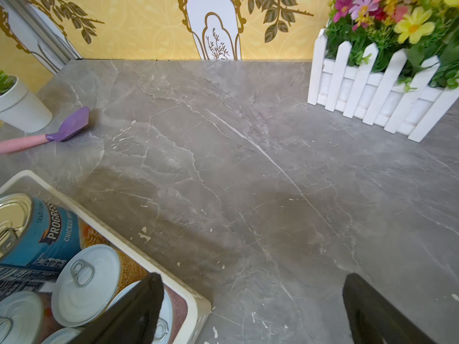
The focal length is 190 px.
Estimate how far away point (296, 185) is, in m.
0.312
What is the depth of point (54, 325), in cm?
20.7
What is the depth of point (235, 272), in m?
0.259
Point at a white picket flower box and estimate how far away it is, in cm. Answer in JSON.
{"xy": [363, 93], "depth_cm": 32.3}
